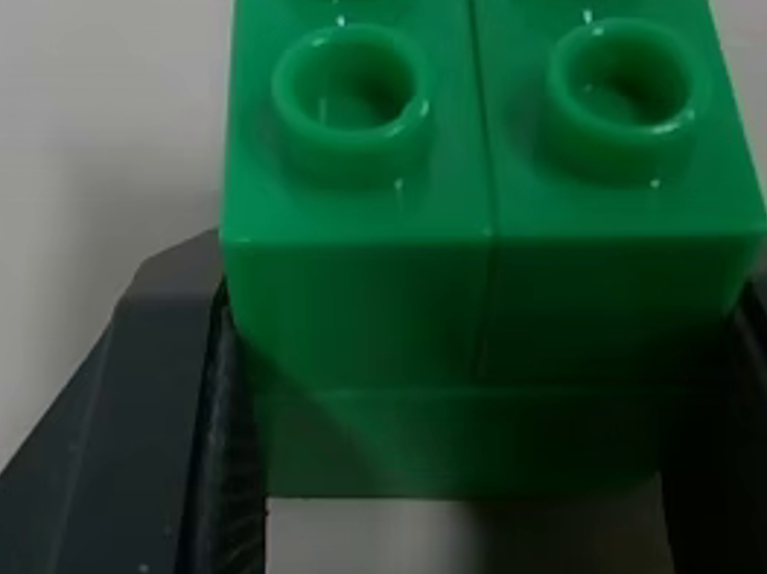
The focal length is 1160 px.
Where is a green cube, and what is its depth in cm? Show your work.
Pixel: (357, 231)
Opposite edges: (228, 123), (479, 123)
Size in pixels = 479 - 228 = 251 px
Real size: about 1.6 cm
Depth = focal length * real size / size in pixels = 1160 * 1.6 / 251 = 7.4 cm
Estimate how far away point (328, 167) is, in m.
0.071
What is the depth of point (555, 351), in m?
0.079
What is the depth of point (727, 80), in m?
0.077
